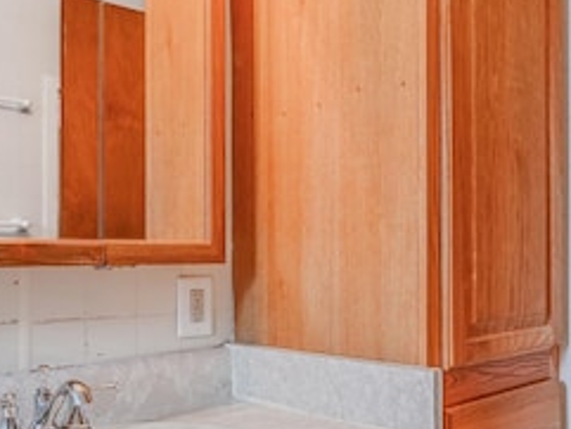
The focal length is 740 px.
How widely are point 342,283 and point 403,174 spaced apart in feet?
0.77

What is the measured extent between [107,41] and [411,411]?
84 centimetres

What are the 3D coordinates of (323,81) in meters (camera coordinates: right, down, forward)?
(0.08, -0.24, 1.40)

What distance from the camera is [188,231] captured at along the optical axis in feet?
4.73

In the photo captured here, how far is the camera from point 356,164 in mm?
1329

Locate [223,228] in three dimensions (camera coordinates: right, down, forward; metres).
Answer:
(-0.11, 0.03, 1.49)

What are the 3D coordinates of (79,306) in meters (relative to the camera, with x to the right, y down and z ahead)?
(-0.36, 0.17, 1.36)

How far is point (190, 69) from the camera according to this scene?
1488 mm

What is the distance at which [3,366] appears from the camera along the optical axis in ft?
4.16

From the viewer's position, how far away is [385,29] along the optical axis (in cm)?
130

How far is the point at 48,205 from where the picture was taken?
51.3 inches

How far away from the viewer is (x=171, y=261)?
139cm

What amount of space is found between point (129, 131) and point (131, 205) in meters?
0.13

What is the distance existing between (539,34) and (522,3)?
0.25ft

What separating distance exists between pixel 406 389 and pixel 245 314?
1.46 ft

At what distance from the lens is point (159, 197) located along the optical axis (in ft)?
4.68

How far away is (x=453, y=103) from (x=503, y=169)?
180 mm

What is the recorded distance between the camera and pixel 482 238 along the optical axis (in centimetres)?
129
